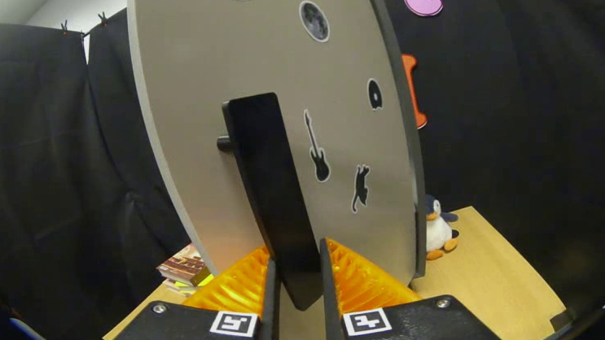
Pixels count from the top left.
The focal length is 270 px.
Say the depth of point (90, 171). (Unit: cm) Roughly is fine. about 83 cm
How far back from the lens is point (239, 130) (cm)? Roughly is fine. about 11 cm
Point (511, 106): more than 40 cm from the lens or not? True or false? true
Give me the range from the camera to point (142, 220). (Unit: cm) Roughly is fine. about 99 cm
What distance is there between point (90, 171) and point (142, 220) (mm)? about 326 mm
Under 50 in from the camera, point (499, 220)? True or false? true
